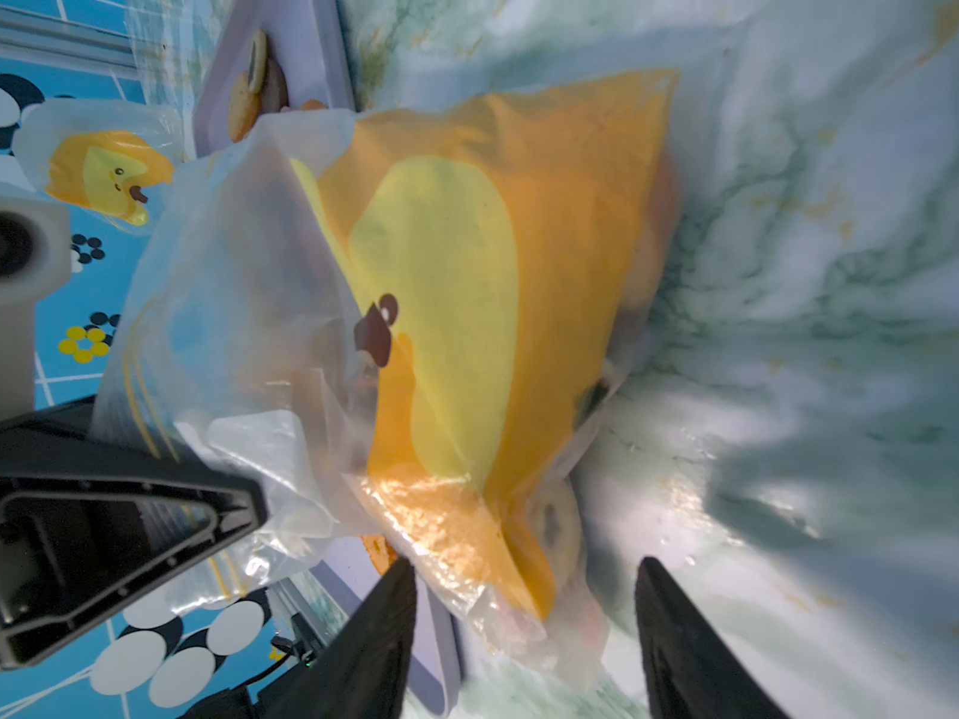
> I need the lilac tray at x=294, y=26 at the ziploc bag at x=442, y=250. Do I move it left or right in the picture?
Right
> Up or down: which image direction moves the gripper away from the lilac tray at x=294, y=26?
Down
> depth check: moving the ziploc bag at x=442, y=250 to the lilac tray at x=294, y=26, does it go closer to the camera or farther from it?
Farther
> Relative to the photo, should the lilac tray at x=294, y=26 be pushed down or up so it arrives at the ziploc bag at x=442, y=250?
Down
